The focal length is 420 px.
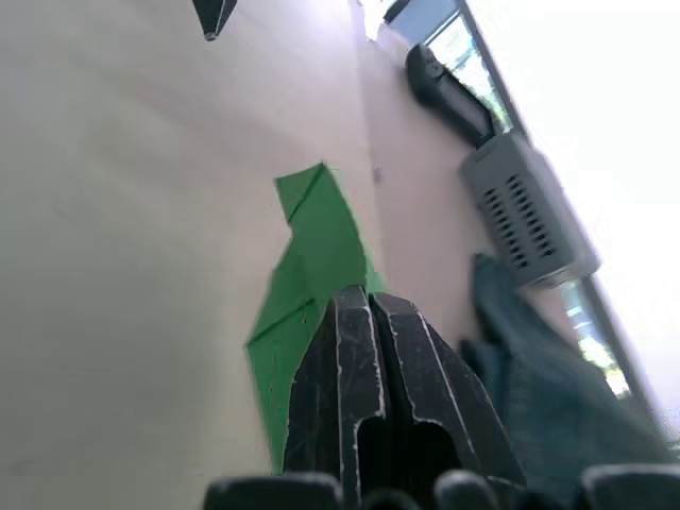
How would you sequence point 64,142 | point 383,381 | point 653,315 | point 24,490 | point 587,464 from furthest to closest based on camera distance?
point 653,315 → point 587,464 → point 64,142 → point 24,490 → point 383,381

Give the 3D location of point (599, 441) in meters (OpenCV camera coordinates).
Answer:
(0.229, 0.168, 0.365)

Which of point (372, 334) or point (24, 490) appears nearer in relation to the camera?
point (372, 334)

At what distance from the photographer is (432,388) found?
0.062 m

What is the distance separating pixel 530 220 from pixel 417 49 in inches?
10.47

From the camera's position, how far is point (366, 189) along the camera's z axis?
0.367m

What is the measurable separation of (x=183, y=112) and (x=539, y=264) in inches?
16.44

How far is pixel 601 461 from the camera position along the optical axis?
0.349m

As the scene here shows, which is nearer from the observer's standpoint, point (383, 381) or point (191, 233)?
point (383, 381)

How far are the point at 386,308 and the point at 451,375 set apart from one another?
0.018 meters

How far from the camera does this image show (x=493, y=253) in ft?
1.679

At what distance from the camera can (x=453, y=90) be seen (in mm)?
590

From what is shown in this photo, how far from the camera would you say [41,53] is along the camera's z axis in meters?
0.197

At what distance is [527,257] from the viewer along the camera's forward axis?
496mm

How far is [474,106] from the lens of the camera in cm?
62.7

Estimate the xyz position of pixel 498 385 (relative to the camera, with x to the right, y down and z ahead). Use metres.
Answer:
(0.125, 0.106, 0.328)

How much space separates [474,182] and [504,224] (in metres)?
0.070

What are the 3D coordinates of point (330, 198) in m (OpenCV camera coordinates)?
(-0.003, -0.018, 0.141)

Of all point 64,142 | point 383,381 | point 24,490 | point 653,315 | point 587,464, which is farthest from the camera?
point 653,315

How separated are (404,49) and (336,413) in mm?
674

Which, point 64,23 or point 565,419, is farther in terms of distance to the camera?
point 565,419

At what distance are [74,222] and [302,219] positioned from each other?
0.099 metres

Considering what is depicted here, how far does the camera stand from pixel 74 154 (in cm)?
18.6
